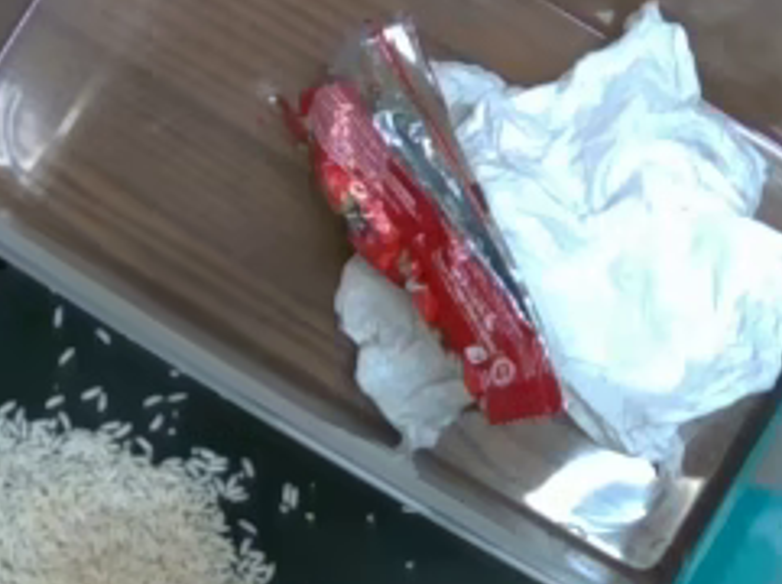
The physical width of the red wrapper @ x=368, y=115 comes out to 41 mm.
